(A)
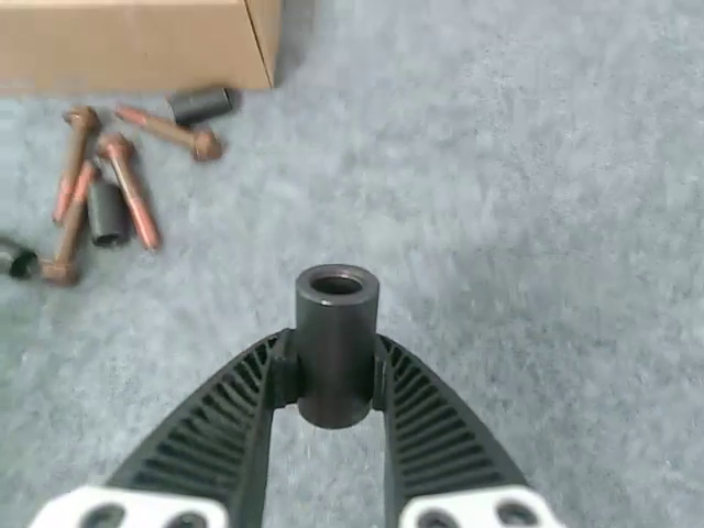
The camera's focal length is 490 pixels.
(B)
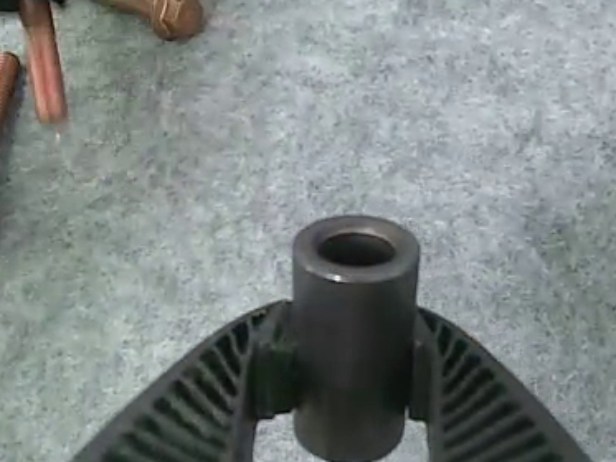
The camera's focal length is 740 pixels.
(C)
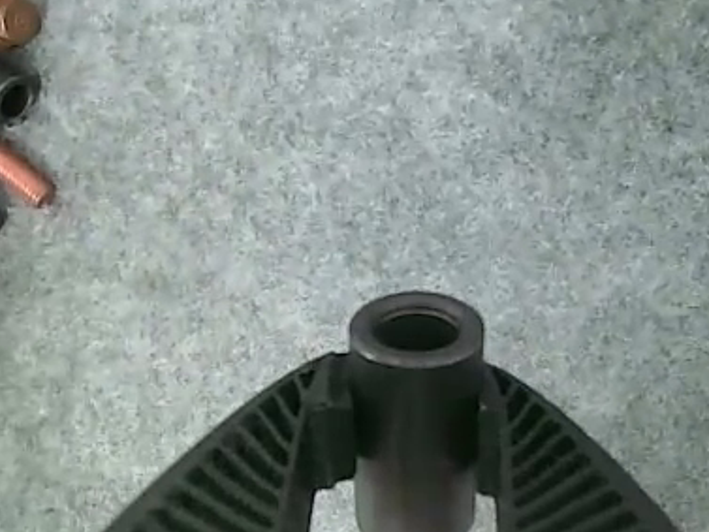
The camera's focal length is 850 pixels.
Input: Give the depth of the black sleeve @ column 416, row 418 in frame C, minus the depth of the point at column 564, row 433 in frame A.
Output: -11.4 cm
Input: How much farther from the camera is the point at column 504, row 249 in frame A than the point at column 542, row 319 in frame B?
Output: 5.6 cm
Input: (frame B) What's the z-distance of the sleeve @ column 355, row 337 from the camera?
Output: 11.0 cm
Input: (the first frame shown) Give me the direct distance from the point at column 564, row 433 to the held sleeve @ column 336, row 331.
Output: 17.2 cm
